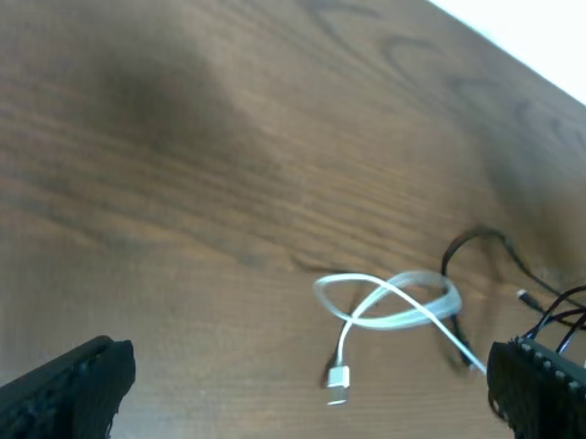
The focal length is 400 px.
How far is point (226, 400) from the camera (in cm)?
25.4
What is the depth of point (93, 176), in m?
0.24
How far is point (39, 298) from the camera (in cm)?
21.3
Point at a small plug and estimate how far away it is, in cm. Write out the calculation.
Position in the image: (340, 371)
Opposite edges: (338, 365), (338, 404)
Size in the image = 404 - 365 = 39 px
True size ≈ 2.9 cm
Depth = focal length · true size / size in the image = 400 · 2.9 / 39 = 29.7 cm
